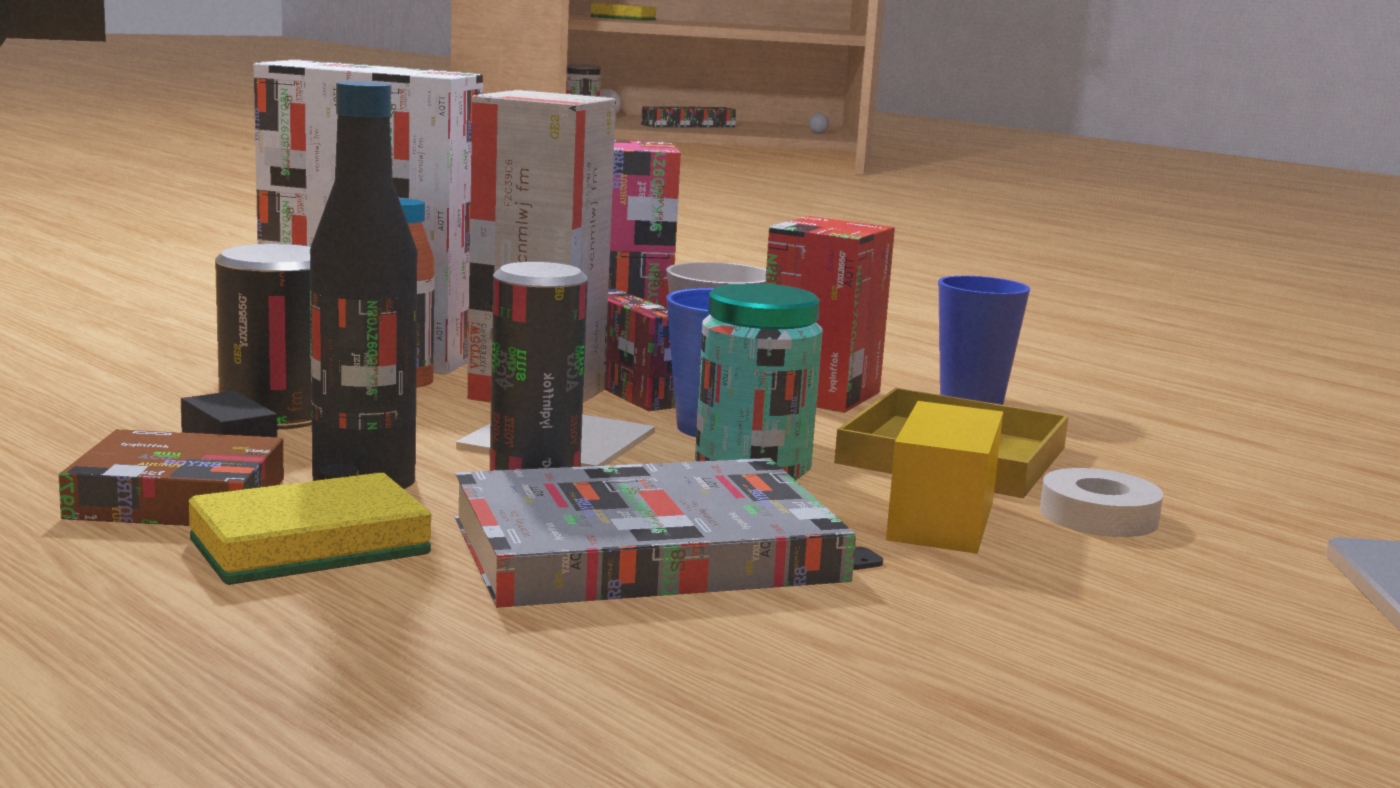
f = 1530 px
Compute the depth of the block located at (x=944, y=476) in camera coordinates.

~0.838 metres.

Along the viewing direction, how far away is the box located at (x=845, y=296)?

~1.086 metres.

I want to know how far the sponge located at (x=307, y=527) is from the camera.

~0.759 metres.

